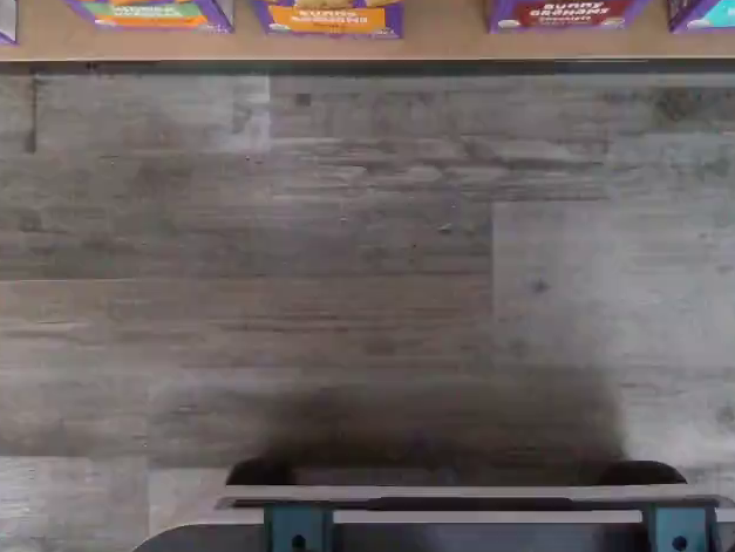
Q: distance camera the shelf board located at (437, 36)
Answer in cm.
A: about 72.4 centimetres
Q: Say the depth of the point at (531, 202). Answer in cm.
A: about 78.7 centimetres
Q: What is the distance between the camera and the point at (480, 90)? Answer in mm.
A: about 791 millimetres
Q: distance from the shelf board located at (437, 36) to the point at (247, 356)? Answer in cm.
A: about 39.9 centimetres
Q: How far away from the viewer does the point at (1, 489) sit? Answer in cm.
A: about 80.5 centimetres
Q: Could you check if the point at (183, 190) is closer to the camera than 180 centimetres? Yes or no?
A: yes
